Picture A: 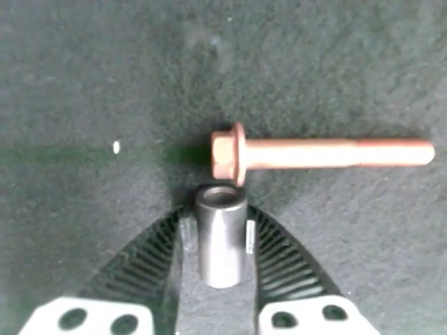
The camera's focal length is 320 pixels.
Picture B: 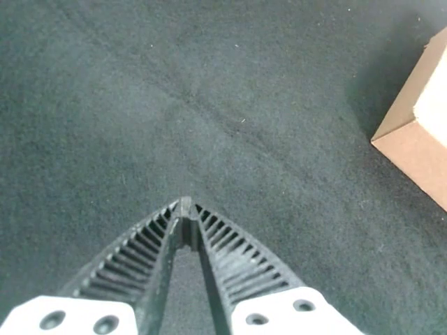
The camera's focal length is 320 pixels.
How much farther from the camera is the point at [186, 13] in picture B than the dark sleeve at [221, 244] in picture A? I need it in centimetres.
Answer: 9.6
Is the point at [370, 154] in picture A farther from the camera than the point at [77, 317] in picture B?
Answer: Yes
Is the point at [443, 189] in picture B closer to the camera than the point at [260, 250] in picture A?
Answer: No
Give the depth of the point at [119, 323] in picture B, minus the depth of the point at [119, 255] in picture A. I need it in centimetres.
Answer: -2.8
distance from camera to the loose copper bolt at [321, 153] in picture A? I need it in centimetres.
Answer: 12.5
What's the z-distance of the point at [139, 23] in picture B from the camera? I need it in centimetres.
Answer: 20.3
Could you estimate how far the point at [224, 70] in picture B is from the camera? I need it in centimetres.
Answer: 20.8
